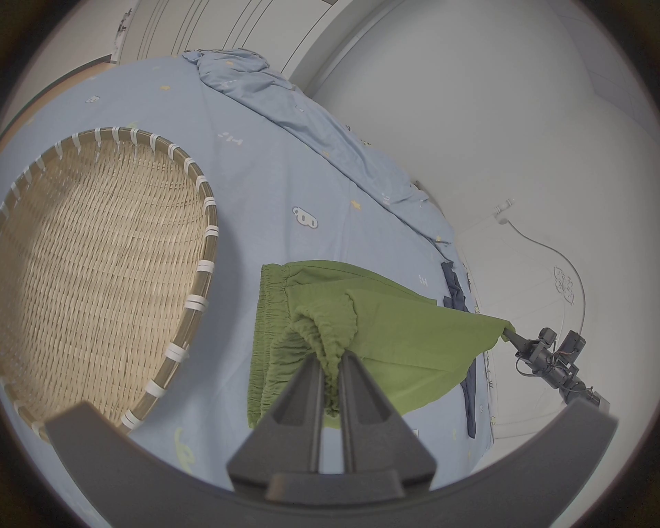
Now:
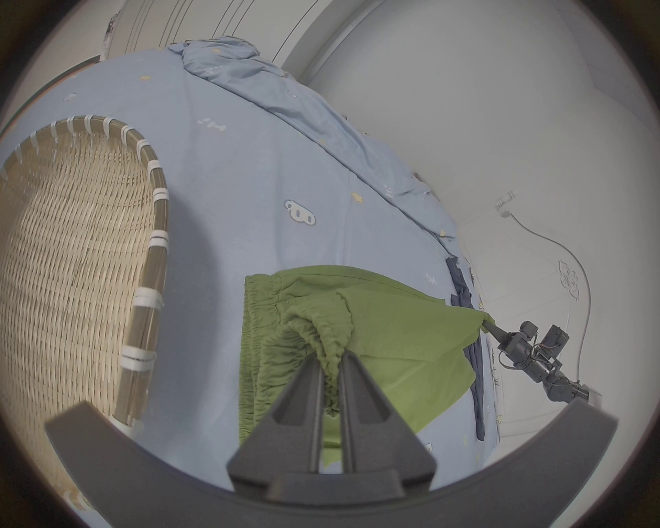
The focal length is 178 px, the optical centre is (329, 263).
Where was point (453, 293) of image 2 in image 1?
[446, 295]
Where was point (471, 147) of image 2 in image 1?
[471, 155]
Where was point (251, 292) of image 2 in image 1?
[266, 276]
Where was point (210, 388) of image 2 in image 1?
[231, 349]
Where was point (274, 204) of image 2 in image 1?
[284, 209]
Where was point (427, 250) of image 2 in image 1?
[421, 254]
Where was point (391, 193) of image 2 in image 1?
[388, 200]
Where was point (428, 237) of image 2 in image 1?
[423, 242]
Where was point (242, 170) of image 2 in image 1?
[258, 181]
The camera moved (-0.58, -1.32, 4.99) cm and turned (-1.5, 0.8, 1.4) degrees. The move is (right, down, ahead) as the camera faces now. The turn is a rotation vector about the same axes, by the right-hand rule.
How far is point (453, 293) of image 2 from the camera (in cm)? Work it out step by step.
Match in image 1: (446, 295)
Lens distortion: too large to triangulate
Depth by eye ≈ 56.7 cm
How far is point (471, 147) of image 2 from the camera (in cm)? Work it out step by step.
Match in image 1: (471, 155)
Lens distortion: too large to triangulate
Depth by eye ≈ 107.3 cm
